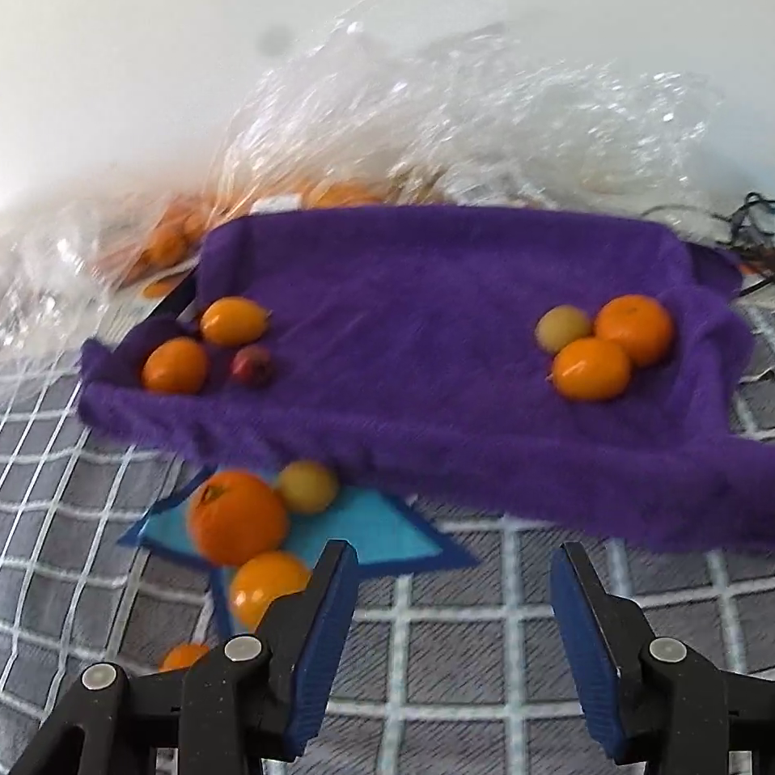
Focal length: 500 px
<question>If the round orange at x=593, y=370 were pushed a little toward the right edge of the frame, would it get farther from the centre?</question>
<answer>Yes</answer>
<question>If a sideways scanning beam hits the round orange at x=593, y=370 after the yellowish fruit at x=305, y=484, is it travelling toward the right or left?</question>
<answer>Right</answer>
